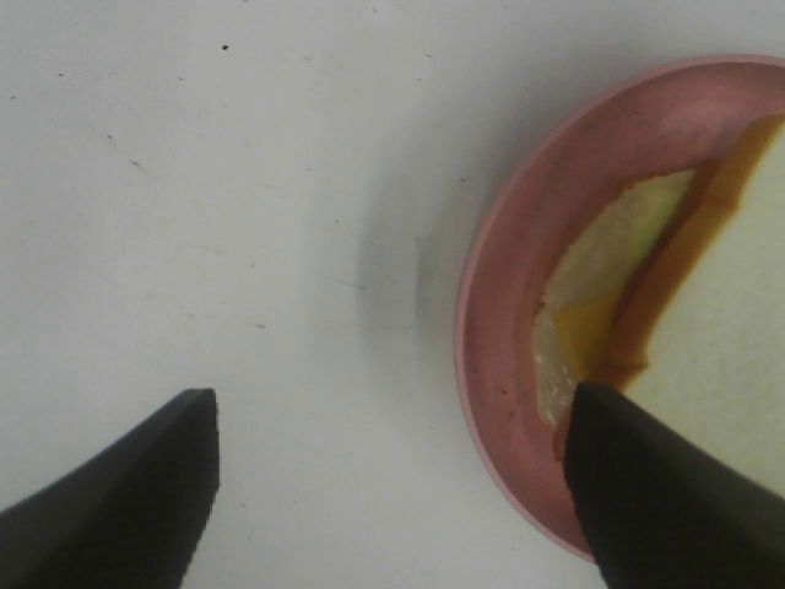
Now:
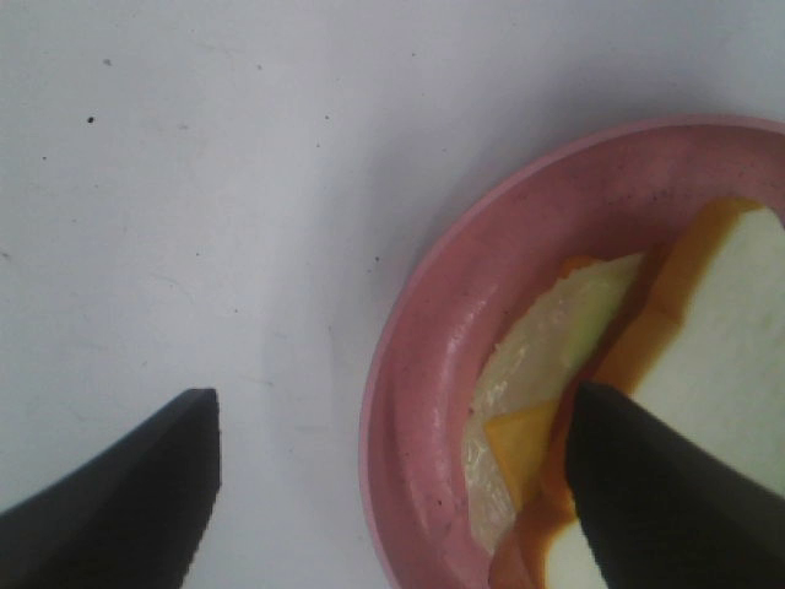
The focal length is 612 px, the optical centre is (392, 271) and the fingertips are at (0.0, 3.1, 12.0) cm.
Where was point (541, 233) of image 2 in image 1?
[605, 159]
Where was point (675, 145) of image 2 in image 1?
[721, 81]
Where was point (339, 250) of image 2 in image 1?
[430, 171]
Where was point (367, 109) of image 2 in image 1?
[463, 51]
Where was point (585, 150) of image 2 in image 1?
[654, 79]
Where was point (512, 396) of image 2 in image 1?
[579, 290]
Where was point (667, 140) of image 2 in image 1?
[716, 76]
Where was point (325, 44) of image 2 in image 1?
out of view
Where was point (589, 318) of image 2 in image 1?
[649, 222]
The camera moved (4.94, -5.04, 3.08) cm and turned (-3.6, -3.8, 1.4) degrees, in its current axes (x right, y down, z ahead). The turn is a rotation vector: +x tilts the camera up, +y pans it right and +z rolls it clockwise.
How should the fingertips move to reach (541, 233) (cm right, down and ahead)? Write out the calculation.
Match in image 1: (605, 159)
Lens distortion: small
With the camera's turn undone = (605, 159) rotated by (3.6, 3.8, -1.4) degrees = (652, 109)
Parallax in y = 109 - 233 = -124 px
Pixels from centre = 109 - 271 = -162 px
Depth = (focal length · move down - pixels from centre · move ahead) / parallax = (612 · (-5.04) - (-162) · 3.08) / (-124) = (-3084.48 - (-498.96)) / (-124) = -2585.52 / (-124) = 20.9 cm
Right of the camera = (x - centre x) · depth / focal length = (541 - 392) · 20.9 / 612 = 5.1 cm
Down from the camera = (y - centre y) · depth / focal length = (233 - 271) · 20.9 / 612 = -1.3 cm
From the fingertips = (right, down, depth) - fingertips = (5.1, -1.3, 20.9) - (0.0, 3.1, 12.0) = (5.1, -4.4, 8.9) cm
Would the fingertips close on that exact spot? no
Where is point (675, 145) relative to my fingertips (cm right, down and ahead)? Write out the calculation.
Match in image 1: (721, 81)
Lens distortion: small
With the camera's turn undone = (721, 81) rotated by (3.6, 3.8, -1.4) degrees = (778, 20)
Parallax in y = 20 - 145 = -125 px
Pixels from centre = 20 - 271 = -251 px
Depth = (focal length · move down - pixels from centre · move ahead) / parallax = (612 · (-5.04) - (-251) · 3.08) / (-125) = (-3084.48 - (-773.08)) / (-125) = -2311.4 / (-125) = 18.5 cm
Right of the camera ≈ 8.4 cm
Down from the camera ≈ -3.8 cm
From the fingertips = (right, down, depth) - fingertips = (8.4, -3.8, 18.5) - (0.0, 3.1, 12.0) = (8.4, -6.9, 6.5) cm
Would the fingertips close on that exact spot? no
